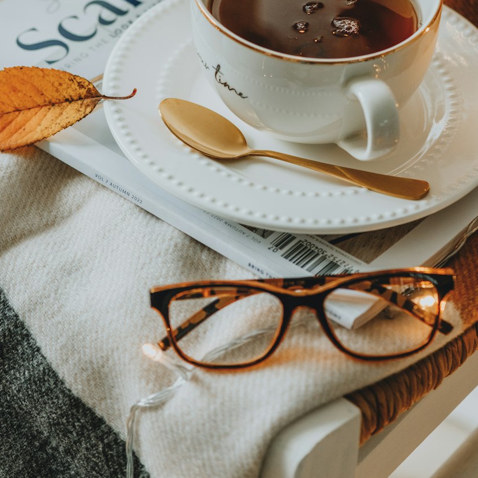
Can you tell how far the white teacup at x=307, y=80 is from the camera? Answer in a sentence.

Looking through the camera, the white teacup at x=307, y=80 is about 0.521 m away.

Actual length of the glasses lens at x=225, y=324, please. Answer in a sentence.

The real-world length of the glasses lens at x=225, y=324 comes to approximately 0.047 m.

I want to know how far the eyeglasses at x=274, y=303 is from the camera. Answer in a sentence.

The camera sees the eyeglasses at x=274, y=303 at a depth of 0.522 m.

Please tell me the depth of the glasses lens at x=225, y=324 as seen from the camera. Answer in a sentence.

The glasses lens at x=225, y=324 sits 0.522 m from the camera.

